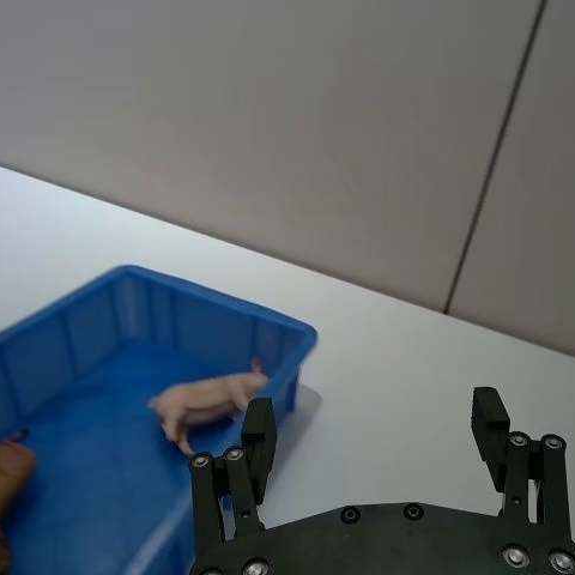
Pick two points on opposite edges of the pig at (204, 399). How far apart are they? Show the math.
True size ≈ 6.4 cm
Edge pixels: (164, 432), (236, 374)
Size in the image = √((236 − 164)² + (432 − 374)²) = 92 px
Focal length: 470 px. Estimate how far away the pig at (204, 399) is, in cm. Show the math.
Distance from the camera = focal length × true size ÷ size in the image = 470 × 6.4 ÷ 92 = 32.7 cm
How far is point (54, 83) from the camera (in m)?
0.57
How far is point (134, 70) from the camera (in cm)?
53.0
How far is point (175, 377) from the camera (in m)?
0.38
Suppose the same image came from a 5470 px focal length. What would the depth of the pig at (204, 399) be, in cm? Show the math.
Distance from the camera = focal length × true size ÷ size in the image = 5470 × 6.4 ÷ 92 = 380.5 cm
